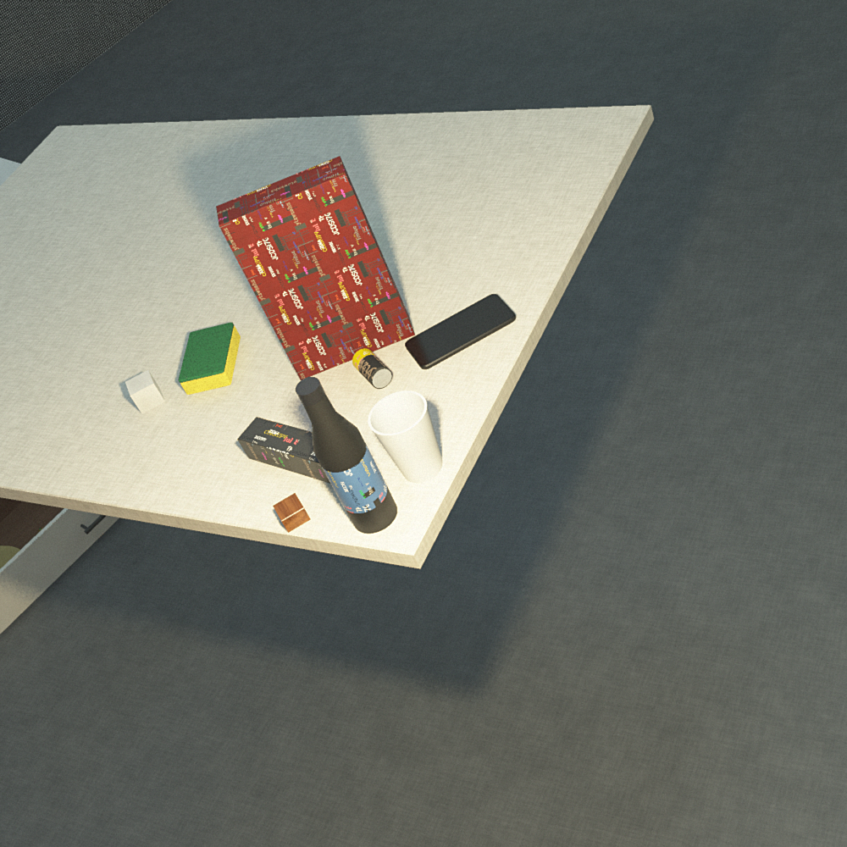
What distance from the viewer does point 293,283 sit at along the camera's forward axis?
69.99 inches

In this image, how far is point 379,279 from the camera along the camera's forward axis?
5.909 feet

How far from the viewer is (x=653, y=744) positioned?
7.456ft

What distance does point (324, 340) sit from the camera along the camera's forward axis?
6.064 ft

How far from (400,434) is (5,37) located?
394.6 cm

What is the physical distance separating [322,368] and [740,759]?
992 millimetres

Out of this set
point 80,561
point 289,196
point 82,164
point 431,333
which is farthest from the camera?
point 80,561

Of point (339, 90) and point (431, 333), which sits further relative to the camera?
point (339, 90)

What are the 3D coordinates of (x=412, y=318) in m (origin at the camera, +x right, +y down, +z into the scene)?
(-0.017, -0.154, 1.906)

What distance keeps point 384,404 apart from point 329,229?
0.264 m

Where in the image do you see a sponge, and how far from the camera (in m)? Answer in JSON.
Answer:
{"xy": [209, 358], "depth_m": 1.941}

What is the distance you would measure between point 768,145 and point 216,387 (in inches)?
78.63

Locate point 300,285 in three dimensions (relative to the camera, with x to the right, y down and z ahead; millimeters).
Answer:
(-169, -188, 1782)

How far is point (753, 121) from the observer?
3.477 metres

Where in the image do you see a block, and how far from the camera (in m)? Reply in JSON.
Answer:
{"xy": [291, 512], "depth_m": 1.660}

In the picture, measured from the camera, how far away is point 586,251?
331.1cm

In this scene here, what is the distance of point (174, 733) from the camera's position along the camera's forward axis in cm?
263.5

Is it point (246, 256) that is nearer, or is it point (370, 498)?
point (370, 498)

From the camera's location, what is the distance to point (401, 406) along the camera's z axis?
5.408 feet
